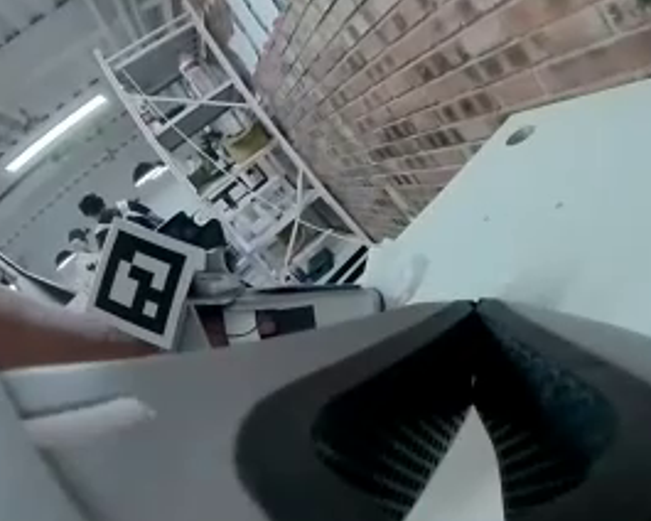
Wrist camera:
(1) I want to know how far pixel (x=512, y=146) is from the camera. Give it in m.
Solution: 0.522
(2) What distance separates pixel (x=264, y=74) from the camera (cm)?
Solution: 177.9
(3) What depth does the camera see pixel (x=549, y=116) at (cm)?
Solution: 49.3
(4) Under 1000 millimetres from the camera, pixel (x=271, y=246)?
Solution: no
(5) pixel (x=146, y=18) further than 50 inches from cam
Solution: yes
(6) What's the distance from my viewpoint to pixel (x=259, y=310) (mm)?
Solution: 268
